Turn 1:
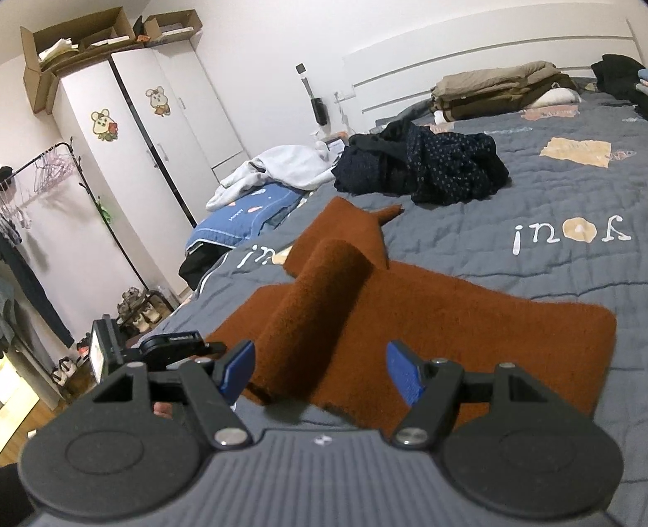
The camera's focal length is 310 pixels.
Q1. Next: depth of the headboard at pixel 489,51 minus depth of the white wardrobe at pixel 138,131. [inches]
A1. -21.5 inches

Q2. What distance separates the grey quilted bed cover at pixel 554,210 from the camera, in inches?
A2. 15.3 inches

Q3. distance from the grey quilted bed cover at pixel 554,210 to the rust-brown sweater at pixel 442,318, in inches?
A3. 11.7 inches

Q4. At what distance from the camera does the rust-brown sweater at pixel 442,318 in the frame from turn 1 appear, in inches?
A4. 11.7 inches

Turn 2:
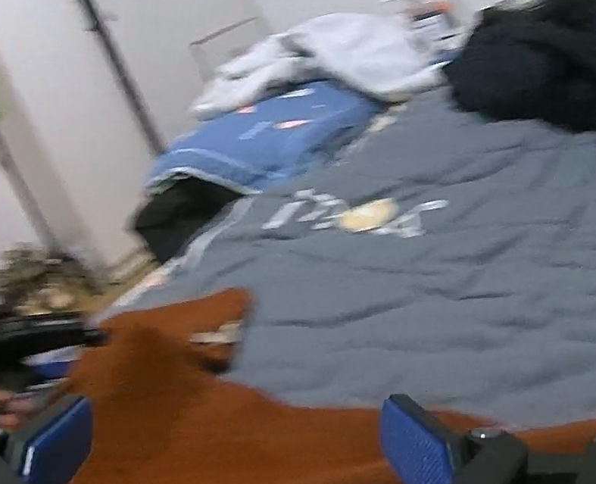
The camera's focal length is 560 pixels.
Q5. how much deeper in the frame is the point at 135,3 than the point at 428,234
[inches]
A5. 54.4 inches

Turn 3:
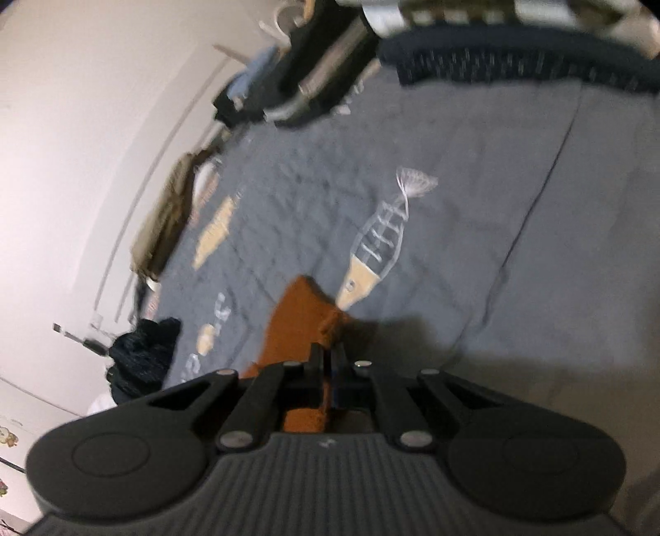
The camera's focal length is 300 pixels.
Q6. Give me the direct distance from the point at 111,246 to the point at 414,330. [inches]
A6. 70.7 inches

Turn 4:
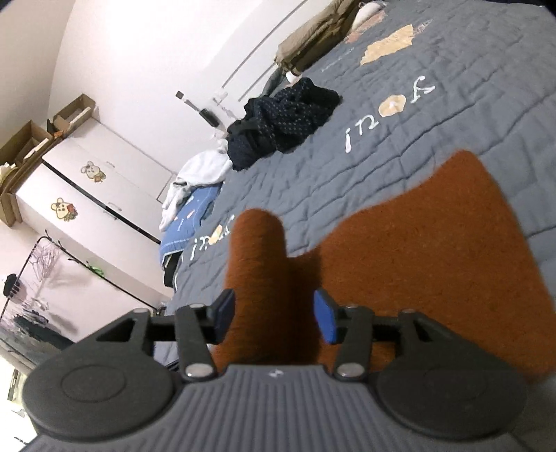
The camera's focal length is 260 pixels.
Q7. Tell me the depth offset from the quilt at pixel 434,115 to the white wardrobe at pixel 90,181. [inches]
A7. 58.4 inches

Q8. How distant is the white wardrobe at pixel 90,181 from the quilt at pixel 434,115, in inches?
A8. 91.9 inches

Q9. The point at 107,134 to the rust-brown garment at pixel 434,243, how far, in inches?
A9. 108.1 inches

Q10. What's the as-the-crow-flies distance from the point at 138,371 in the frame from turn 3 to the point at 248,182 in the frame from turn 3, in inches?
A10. 20.6 inches

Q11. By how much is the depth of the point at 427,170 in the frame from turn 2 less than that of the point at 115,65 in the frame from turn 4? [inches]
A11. 34.1 inches

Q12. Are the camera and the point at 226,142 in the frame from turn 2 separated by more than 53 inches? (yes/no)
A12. no

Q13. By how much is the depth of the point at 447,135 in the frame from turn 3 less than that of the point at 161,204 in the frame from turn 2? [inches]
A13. 34.0 inches

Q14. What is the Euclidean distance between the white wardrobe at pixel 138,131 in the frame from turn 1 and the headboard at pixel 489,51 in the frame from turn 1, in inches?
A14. 81.8 inches

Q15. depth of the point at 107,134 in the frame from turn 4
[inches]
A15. 79.6 inches

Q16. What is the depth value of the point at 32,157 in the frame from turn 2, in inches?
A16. 72.3 inches

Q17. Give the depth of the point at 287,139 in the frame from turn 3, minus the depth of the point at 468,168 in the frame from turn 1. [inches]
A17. 3.9 inches

